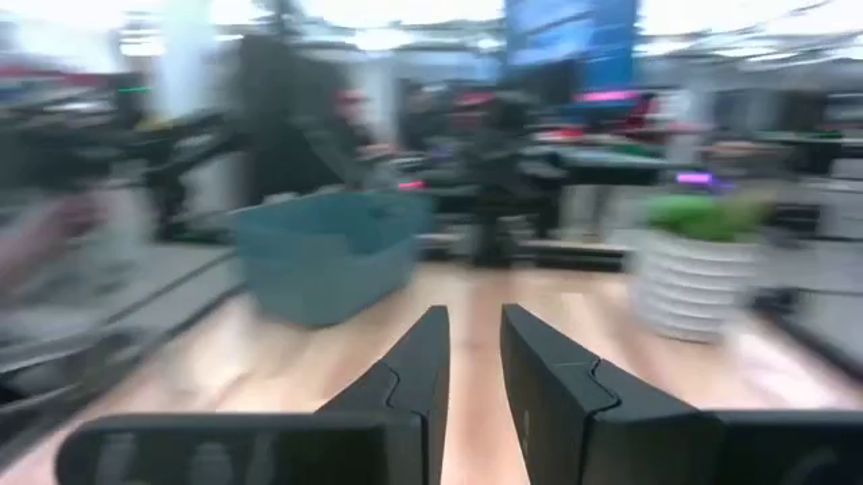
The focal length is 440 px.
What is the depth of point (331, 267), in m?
0.497
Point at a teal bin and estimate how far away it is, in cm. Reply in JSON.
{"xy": [328, 244], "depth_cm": 48.3}
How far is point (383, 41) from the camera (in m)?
3.066
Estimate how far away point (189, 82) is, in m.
2.960
